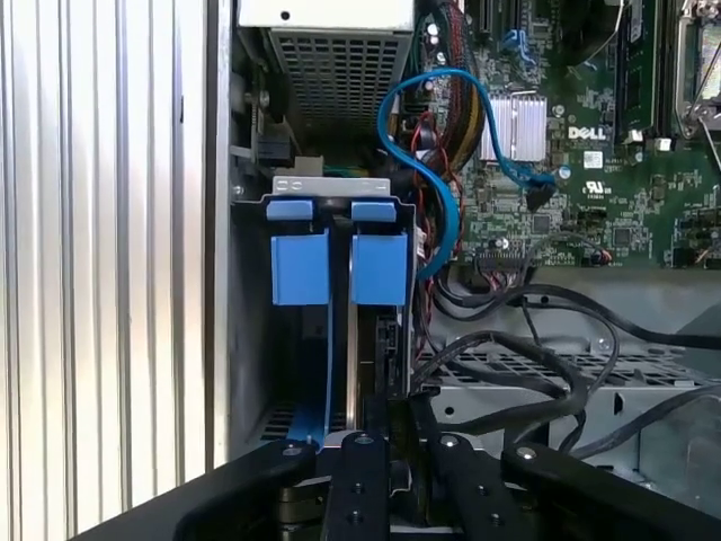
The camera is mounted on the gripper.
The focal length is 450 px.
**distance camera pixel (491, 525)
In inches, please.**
Approx. 2.8 inches.

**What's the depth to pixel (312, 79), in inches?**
Approx. 7.8 inches.

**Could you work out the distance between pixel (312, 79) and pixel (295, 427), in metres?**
Approx. 0.166 metres.

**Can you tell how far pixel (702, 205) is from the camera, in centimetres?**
Approx. 31.2 centimetres.

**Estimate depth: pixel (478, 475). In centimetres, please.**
Approx. 8.9 centimetres.

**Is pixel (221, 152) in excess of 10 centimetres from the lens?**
Yes.

